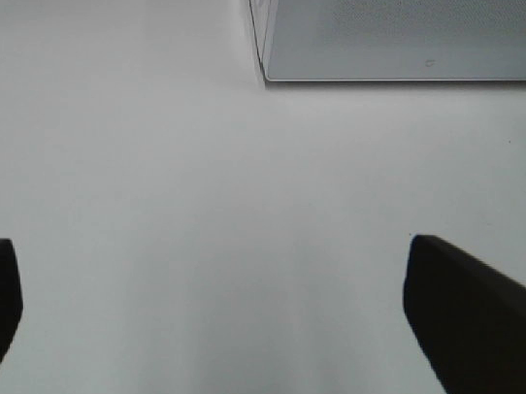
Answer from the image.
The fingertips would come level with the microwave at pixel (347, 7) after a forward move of 35.7 cm.
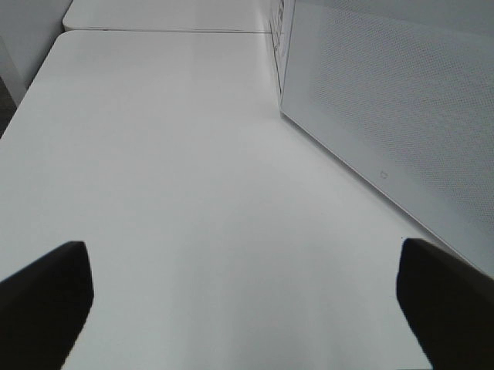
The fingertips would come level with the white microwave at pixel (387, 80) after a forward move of 26.2 cm.
